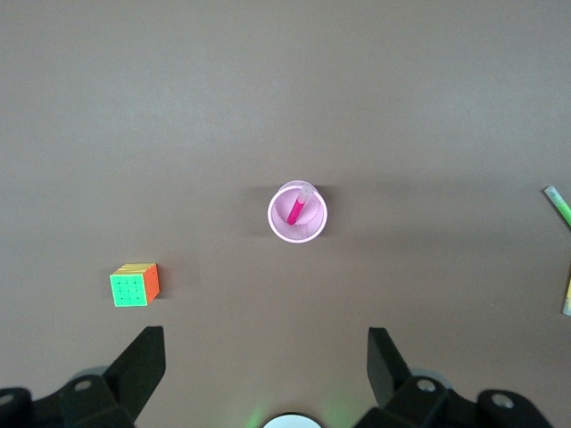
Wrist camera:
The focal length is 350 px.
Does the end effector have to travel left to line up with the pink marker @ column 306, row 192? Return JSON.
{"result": false}

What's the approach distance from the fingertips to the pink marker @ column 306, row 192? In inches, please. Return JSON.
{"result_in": 14.0}

